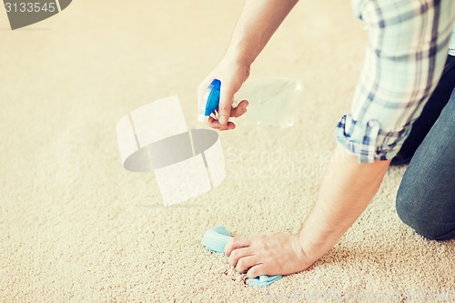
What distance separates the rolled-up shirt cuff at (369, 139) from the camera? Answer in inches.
47.3in
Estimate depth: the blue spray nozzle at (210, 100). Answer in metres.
1.370m
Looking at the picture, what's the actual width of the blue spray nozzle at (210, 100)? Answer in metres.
0.031m
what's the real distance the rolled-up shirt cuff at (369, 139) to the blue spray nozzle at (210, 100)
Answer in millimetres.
316mm
